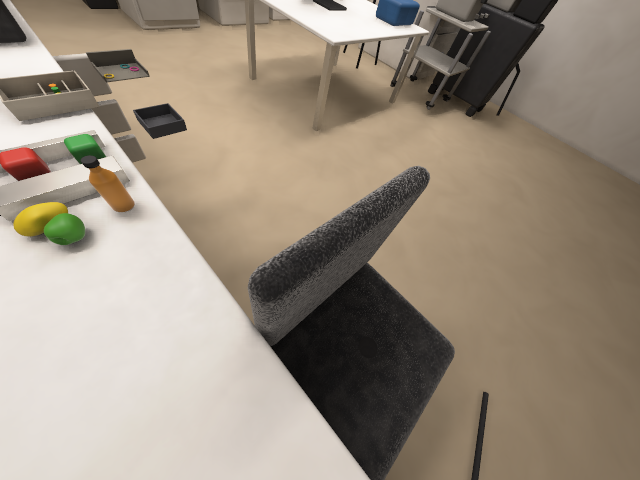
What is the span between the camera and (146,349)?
0.393m

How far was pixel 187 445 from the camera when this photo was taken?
0.339 meters

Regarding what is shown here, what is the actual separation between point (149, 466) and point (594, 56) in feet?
15.904

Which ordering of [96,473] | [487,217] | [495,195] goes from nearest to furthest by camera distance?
[96,473] < [487,217] < [495,195]

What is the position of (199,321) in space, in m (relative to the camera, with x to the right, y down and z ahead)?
(-0.227, 0.154, 0.431)

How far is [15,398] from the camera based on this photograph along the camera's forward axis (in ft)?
1.089

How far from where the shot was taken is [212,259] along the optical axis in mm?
1300

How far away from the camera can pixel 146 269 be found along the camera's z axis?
1.525 feet

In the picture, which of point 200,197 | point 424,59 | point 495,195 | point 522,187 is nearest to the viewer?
point 200,197

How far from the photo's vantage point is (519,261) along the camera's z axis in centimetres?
175.3

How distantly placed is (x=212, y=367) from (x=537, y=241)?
8.313 feet

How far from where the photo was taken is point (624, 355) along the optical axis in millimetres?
1469

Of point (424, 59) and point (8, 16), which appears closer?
point (8, 16)

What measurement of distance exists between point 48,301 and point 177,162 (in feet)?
4.967

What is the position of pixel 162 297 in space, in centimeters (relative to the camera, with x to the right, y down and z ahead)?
(-30.4, 11.1, 44.2)

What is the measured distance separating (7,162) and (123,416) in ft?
1.850

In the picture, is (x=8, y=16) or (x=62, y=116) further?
(x=8, y=16)

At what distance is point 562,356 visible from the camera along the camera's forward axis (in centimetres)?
138.2

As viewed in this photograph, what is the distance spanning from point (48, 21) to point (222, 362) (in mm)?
4117

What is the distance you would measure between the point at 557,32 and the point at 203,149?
4.314m

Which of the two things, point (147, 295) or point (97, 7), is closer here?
point (147, 295)

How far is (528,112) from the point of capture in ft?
10.805

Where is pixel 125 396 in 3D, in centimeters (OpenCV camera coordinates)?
(-30.2, 24.3, 35.5)
